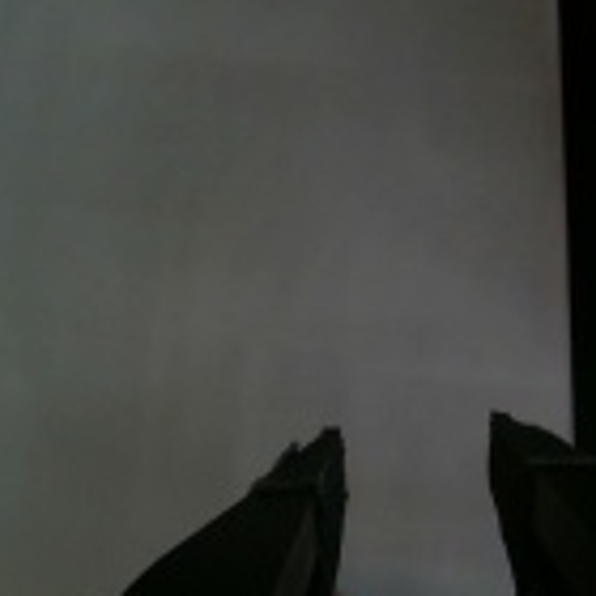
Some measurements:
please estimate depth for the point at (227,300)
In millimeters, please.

245 millimeters

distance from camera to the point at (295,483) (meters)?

0.113 meters

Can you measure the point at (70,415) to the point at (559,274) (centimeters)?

18.1 centimeters

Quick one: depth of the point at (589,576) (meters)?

0.086 meters

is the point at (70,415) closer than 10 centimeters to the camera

No

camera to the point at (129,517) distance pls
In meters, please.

0.226 meters

